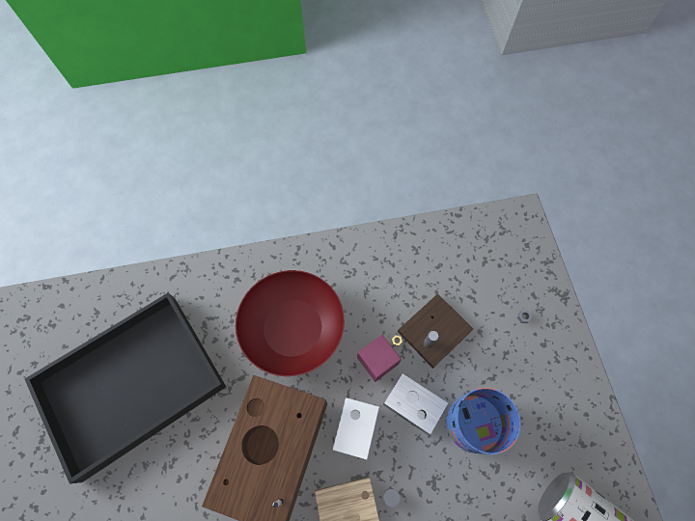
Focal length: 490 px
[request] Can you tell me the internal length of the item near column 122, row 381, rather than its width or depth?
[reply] About 20 centimeters
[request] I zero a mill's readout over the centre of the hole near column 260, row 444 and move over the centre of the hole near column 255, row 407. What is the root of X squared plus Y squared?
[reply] About 4 centimeters
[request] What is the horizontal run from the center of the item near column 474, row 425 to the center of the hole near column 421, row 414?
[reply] About 7 centimeters
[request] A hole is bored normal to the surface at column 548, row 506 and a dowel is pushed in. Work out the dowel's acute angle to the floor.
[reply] About 1 deg
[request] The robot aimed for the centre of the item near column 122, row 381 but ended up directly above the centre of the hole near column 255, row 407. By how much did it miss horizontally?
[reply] About 18 centimeters
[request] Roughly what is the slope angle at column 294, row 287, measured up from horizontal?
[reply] About 39 deg
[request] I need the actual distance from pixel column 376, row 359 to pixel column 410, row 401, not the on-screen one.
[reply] About 7 centimeters
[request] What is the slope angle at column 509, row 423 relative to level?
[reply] About 89 deg
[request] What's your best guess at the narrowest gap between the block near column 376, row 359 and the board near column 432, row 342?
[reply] About 3 centimeters
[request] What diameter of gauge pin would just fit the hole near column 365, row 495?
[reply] About 1 centimeter
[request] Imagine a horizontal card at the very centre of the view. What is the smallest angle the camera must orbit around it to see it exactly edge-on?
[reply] About 68 deg
